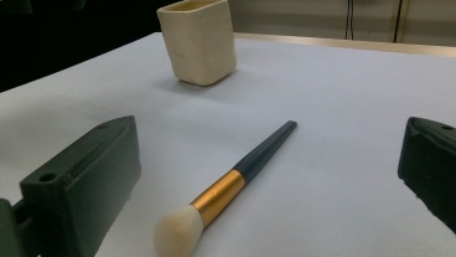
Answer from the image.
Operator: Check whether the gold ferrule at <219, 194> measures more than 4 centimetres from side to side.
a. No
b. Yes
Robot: a. No
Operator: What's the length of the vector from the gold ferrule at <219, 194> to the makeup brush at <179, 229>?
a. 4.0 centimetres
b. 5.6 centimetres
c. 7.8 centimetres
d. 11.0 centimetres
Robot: a. 4.0 centimetres
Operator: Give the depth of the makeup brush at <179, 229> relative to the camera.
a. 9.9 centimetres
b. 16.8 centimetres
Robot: b. 16.8 centimetres
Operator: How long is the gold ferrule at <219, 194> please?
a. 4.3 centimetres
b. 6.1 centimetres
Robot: a. 4.3 centimetres
